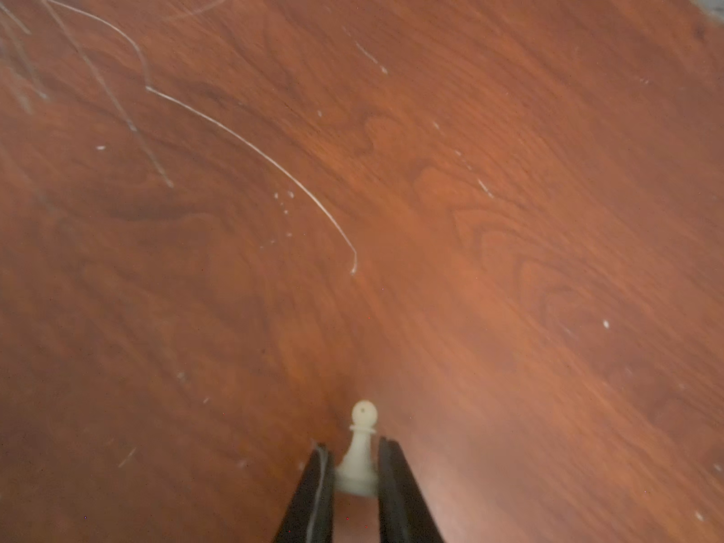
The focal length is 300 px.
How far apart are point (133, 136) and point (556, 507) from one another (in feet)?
0.711

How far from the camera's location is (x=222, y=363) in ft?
0.366

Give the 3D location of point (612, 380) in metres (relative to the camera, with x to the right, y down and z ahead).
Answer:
(0.104, 0.042, 0.126)

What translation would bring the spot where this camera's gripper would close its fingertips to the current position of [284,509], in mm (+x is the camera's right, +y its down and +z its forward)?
(-26, 25, 9)

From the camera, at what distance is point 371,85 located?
14.3 cm

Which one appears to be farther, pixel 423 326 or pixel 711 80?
pixel 711 80

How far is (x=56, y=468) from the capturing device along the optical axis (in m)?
0.100

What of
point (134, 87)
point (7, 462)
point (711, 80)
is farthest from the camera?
point (711, 80)

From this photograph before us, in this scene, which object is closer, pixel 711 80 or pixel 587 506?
pixel 587 506

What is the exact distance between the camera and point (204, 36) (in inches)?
5.47

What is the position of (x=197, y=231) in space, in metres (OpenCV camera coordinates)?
(-0.065, -0.015, 0.121)

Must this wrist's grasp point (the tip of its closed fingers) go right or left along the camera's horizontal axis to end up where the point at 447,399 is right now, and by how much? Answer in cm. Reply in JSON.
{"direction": "right", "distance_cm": 3.3}

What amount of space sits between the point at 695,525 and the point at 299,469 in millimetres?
155

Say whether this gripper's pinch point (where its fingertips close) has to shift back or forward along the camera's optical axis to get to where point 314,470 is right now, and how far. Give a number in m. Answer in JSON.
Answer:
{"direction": "back", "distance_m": 0.020}

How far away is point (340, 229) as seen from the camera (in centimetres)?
12.7

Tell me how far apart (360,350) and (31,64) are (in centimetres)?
17.8

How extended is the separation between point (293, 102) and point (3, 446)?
15.9 cm

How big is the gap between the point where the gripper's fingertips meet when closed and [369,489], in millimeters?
11

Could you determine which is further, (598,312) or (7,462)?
(598,312)

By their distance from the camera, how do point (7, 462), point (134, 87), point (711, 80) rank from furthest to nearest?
point (711, 80) > point (134, 87) > point (7, 462)

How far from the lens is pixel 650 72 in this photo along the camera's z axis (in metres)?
0.165

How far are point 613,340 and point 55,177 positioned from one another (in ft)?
0.781

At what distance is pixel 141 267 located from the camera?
11.6 cm

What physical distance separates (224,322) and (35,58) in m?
0.136

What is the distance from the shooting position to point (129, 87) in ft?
0.428

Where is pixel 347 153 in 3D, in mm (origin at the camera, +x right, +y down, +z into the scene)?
(-6, -48, 134)

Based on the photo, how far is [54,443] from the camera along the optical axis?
102mm
